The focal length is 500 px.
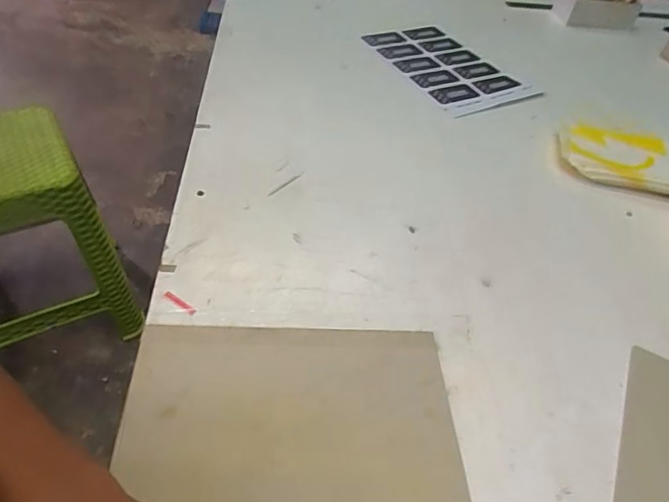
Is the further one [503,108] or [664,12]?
[664,12]

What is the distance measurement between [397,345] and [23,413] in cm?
31.7

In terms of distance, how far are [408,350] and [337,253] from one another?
13.9 cm

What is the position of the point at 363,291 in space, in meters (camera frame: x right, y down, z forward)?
(0.031, 0.043, 0.542)

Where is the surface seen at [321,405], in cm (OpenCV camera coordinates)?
(-1.2, 13.5, 44.5)

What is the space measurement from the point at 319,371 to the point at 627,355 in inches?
12.43

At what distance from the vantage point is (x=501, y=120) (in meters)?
0.809

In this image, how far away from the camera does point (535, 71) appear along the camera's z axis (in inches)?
42.58

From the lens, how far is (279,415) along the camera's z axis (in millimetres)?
436

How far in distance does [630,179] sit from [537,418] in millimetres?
419

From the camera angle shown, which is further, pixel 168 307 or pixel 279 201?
pixel 279 201

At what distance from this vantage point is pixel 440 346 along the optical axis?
1.652ft

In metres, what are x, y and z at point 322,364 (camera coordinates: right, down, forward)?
(-0.012, 0.107, 0.478)

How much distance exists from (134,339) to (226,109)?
0.700 meters

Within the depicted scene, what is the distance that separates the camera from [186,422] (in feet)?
1.396

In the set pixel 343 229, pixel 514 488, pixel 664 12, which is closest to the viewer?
pixel 514 488

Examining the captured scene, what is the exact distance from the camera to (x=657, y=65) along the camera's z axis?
1.020m

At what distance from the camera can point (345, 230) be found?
604mm

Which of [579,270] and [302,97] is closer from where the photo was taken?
[579,270]

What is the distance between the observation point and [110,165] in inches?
69.37

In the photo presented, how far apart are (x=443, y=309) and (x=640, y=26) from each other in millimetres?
933

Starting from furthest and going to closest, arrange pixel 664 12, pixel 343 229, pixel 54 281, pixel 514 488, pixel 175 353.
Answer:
pixel 54 281 > pixel 664 12 > pixel 343 229 > pixel 175 353 > pixel 514 488

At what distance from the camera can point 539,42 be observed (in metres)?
1.070
